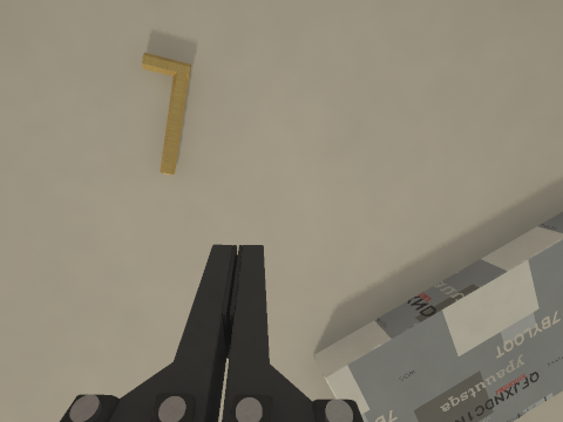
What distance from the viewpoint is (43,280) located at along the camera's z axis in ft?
0.568

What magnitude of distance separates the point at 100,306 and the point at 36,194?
2.96 inches

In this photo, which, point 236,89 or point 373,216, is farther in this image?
point 373,216

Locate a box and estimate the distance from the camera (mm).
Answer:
(496, 328), 242 mm

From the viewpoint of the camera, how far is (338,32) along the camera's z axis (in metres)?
0.183

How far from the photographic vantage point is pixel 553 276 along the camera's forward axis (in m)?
0.243

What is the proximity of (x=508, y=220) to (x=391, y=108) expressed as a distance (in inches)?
5.27

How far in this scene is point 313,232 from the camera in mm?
210

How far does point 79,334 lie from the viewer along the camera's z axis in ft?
0.609

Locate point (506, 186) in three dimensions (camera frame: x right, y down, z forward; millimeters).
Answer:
(164, -18, 241)

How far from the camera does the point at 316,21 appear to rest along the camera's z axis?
0.586 feet

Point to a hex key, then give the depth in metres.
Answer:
(174,106), 0.163 metres

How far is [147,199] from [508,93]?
247mm

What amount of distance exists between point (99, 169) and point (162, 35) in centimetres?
7.9

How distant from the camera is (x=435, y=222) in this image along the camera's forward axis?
0.233m

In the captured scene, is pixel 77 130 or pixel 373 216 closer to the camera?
pixel 77 130

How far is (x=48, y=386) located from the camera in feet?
0.618

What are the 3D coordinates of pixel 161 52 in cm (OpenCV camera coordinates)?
(-6.4, -8.4, 16.2)
